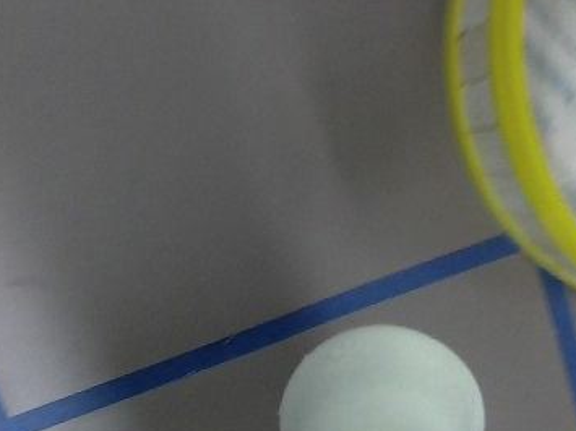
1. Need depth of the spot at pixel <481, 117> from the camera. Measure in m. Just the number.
0.287
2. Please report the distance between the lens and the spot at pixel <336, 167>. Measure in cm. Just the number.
30.5
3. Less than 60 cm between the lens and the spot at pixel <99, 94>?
yes
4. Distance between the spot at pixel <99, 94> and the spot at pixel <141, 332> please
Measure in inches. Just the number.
3.8
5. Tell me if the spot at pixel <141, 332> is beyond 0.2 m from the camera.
yes
